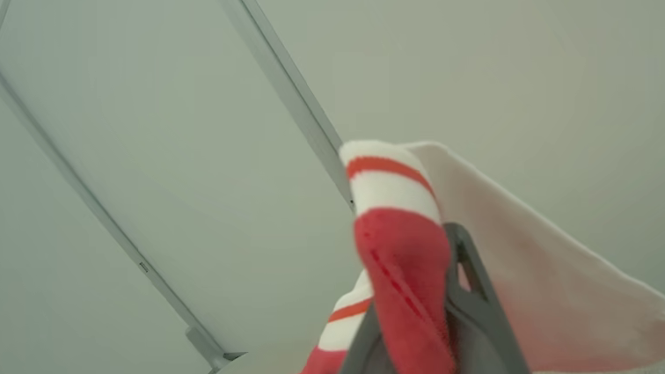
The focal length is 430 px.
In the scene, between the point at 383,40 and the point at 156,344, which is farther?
the point at 156,344

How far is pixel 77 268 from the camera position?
1321 mm

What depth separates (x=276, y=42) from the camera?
734mm

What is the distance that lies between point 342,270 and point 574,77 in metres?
0.611

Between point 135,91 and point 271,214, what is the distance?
0.371 metres

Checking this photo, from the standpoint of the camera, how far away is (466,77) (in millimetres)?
577

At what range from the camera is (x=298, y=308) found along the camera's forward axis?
3.584 feet

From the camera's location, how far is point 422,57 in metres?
0.602

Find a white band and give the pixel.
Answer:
(384,181)

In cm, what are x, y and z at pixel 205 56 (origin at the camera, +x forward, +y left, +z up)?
(83.1, 22.0, 23.0)

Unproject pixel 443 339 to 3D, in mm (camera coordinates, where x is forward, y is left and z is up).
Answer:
(74, -20, -27)

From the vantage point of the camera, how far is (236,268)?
3.747ft

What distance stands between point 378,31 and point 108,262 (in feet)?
3.632

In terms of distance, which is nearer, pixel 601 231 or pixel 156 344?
pixel 601 231

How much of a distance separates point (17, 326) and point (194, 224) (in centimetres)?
54.6

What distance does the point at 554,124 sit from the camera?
0.531 metres

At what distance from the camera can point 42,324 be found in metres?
1.262

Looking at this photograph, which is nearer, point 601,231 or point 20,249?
point 601,231
